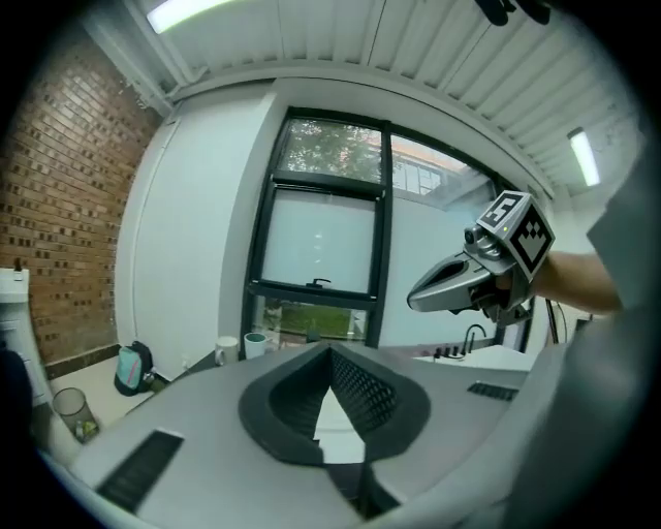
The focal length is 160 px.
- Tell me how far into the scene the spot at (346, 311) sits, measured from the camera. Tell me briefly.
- I'd estimate 1.46 m.
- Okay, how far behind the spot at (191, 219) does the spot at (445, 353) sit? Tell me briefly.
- Something like 0.26 m.
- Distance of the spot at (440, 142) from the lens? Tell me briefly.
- Looks like 1.68 m.
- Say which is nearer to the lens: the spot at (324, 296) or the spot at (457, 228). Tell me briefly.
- It looks like the spot at (324, 296) is nearer.
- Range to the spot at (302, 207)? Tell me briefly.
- 1.53 m from the camera.
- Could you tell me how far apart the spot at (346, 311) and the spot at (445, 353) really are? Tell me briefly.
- 1.20 m or so.
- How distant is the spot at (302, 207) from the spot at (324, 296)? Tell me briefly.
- About 0.91 m.
